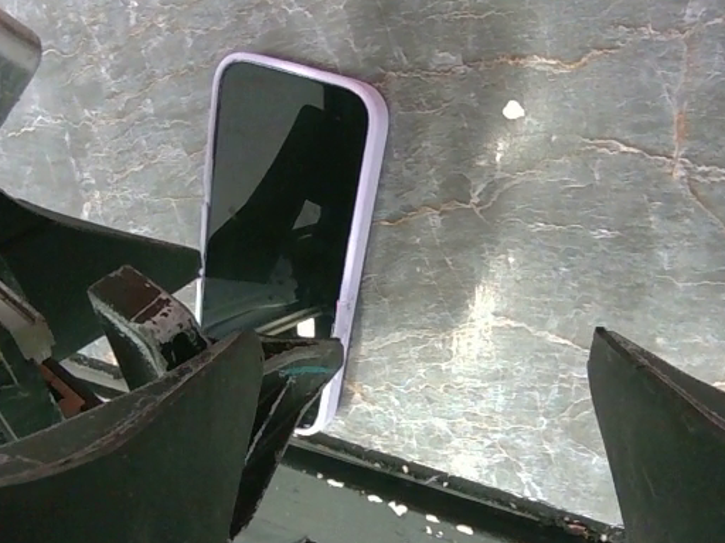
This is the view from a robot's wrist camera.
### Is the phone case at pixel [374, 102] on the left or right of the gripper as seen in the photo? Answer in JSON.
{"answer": "left"}

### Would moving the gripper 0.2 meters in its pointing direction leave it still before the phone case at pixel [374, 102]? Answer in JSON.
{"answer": false}

